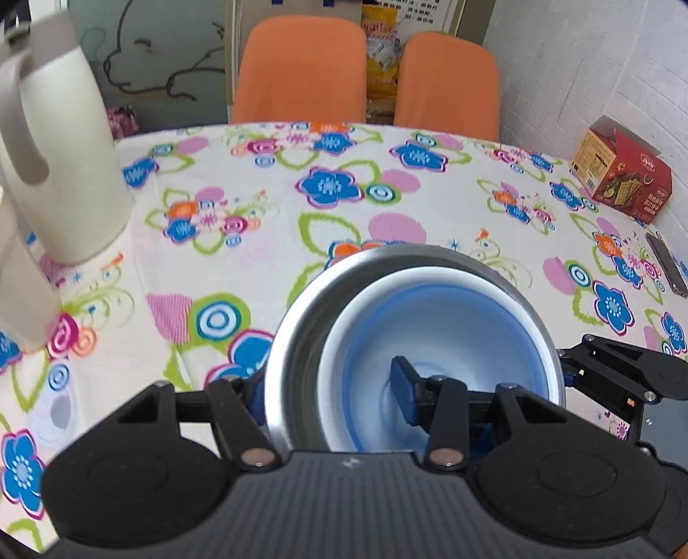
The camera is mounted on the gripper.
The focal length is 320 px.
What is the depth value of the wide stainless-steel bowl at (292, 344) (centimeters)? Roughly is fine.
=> about 11 cm
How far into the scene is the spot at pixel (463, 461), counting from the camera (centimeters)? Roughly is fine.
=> about 6 cm
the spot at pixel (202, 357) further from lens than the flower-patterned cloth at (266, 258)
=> nope
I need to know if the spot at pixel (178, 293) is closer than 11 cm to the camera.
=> nope
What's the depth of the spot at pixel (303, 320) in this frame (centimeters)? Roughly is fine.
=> about 12 cm
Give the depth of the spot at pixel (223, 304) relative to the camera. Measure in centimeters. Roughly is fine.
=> about 25 cm
